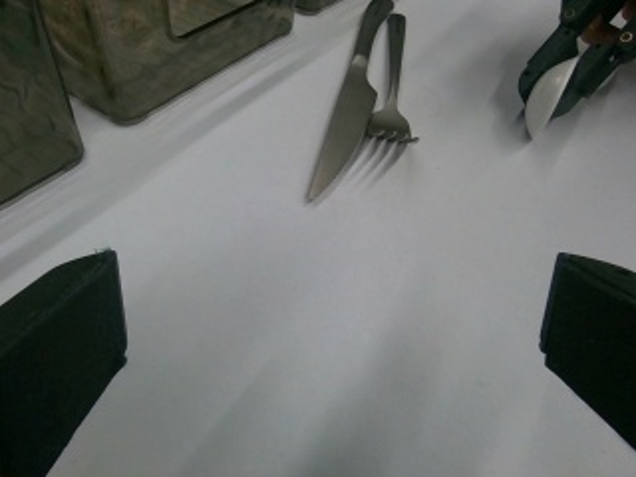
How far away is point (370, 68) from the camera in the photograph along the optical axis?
27.9cm

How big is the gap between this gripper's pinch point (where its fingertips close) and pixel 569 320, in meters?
0.06

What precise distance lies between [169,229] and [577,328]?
146mm

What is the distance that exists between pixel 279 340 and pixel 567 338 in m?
0.09

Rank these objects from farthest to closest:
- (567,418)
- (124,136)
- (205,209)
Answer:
(124,136) > (205,209) > (567,418)

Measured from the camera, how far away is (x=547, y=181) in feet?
0.75

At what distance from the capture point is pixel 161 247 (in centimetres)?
16.9

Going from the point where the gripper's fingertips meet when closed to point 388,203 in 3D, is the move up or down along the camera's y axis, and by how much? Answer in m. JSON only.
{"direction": "up", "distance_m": 0.024}

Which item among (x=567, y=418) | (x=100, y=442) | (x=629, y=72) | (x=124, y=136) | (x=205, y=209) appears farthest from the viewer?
(x=629, y=72)

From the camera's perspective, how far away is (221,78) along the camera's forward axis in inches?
9.83

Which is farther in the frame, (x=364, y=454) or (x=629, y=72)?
(x=629, y=72)

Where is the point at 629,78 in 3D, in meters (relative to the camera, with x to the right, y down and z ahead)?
(0.222, -0.114, 0.318)

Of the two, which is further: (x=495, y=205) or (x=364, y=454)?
(x=495, y=205)

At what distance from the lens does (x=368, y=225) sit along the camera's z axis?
0.631 feet

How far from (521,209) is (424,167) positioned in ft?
0.17

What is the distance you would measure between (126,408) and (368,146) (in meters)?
0.16

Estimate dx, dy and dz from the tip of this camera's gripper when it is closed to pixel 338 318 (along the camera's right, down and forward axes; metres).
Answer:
(0.004, 0.022, 0.047)

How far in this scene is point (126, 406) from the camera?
0.425 feet

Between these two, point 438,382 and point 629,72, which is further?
point 629,72

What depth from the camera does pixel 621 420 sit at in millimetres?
72

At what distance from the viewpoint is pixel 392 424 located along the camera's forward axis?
0.456 ft

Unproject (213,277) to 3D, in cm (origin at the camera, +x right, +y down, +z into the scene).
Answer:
(-4.0, 1.5, 16.4)

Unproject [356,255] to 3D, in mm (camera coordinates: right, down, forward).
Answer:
(16, 7, 181)

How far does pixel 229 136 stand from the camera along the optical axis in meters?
0.22

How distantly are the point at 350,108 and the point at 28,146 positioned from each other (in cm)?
15.9

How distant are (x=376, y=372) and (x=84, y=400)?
0.330 ft

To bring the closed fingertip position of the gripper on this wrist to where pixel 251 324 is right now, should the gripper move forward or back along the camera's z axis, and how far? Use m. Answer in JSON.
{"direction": "forward", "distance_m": 0.040}
